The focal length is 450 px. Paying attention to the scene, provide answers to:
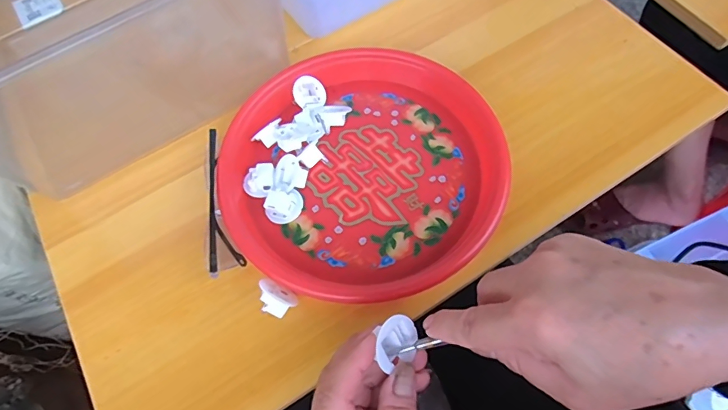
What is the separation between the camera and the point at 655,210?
0.85 meters

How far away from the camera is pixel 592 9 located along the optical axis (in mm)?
475

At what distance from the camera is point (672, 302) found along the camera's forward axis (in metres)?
0.18

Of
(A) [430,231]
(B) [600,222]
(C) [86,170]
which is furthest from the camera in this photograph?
(B) [600,222]

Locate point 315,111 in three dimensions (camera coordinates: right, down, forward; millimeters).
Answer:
(-45, -85, 409)

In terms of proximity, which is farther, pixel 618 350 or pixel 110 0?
pixel 110 0

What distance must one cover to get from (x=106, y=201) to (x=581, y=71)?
474 millimetres

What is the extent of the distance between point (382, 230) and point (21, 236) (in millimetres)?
343

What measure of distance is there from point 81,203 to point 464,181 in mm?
340

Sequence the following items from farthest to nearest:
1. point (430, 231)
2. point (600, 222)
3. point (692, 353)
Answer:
1. point (600, 222)
2. point (430, 231)
3. point (692, 353)

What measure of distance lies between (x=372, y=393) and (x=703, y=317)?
0.17 meters

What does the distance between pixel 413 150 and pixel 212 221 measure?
18.3 cm

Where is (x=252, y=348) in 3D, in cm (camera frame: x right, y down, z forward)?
(-8.4, 10.9, 33.7)

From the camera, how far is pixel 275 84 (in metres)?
0.41

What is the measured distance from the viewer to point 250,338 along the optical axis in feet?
1.12

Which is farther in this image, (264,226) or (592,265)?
(264,226)

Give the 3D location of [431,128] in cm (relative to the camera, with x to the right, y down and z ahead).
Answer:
(6.3, -7.1, 41.3)

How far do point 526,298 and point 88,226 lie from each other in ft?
1.21

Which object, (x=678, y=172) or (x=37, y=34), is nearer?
(x=37, y=34)

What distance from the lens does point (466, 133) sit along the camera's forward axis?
1.323ft

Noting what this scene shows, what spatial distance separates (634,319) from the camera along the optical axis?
181 millimetres

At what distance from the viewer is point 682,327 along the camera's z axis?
178 millimetres

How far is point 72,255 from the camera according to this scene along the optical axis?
378 mm
